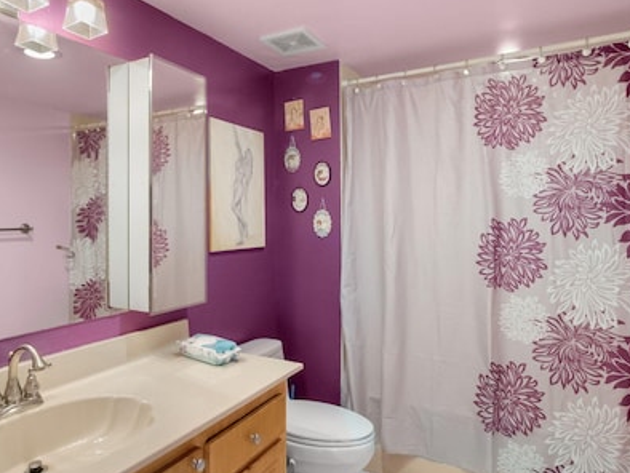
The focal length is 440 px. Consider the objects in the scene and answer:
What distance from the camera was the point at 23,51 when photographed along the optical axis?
1.24m

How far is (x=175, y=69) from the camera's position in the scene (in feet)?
5.66

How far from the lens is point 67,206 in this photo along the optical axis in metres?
1.39

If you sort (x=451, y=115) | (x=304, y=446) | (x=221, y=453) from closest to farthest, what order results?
(x=221, y=453)
(x=304, y=446)
(x=451, y=115)

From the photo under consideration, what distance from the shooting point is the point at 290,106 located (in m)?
2.50

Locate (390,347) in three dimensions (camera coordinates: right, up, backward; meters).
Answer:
(0.38, -0.57, -2.36)

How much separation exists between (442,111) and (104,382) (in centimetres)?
192

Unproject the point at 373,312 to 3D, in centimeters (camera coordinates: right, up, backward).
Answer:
(30, -40, -242)

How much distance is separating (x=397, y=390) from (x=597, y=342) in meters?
0.91

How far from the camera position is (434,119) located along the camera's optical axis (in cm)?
227

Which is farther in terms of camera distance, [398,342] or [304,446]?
[398,342]

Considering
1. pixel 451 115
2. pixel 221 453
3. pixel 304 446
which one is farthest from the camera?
pixel 451 115

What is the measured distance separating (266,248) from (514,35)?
1577mm

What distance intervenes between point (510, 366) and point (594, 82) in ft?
4.27

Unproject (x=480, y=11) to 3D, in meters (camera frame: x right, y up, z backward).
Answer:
(0.66, 0.92, -1.86)

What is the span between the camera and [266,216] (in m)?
2.45

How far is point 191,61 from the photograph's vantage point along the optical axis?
1.91m

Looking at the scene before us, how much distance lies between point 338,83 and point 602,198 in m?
1.33

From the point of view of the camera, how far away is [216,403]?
4.18ft

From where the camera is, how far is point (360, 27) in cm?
198

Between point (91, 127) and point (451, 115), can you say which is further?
point (451, 115)

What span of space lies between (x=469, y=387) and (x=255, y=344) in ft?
3.47

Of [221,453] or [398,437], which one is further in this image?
[398,437]
